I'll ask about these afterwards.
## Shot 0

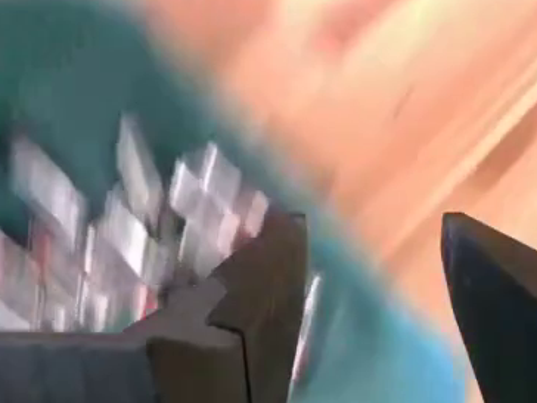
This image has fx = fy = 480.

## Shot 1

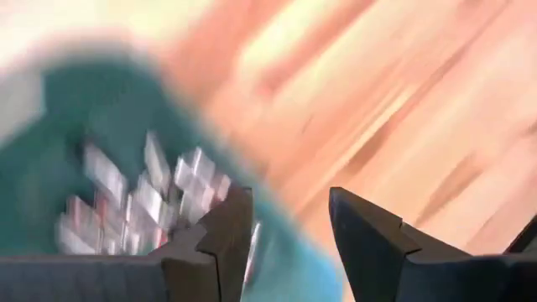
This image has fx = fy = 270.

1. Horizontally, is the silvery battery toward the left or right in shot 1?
left
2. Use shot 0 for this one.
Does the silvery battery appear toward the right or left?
left
